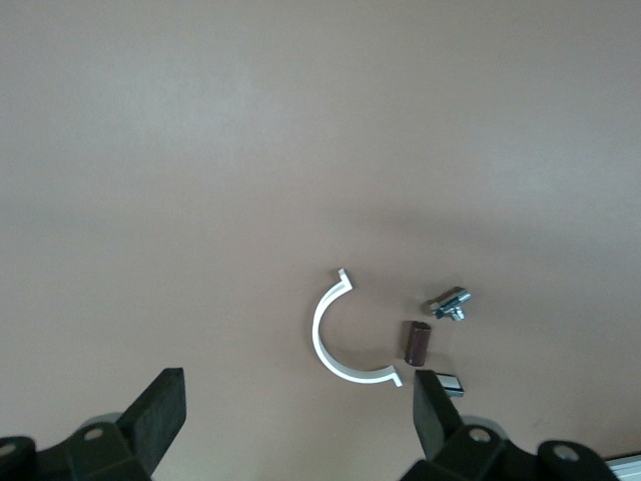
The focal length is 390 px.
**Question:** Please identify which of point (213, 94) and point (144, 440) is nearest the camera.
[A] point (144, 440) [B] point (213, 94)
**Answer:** [A]

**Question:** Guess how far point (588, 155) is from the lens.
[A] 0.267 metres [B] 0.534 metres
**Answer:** [B]

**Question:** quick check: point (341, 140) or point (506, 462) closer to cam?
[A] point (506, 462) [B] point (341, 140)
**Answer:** [A]

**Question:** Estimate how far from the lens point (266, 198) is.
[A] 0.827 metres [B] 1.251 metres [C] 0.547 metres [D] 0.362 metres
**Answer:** [C]

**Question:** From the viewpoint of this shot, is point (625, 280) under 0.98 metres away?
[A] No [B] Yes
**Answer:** [B]

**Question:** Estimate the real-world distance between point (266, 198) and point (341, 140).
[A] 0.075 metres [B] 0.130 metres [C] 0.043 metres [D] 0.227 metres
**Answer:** [B]

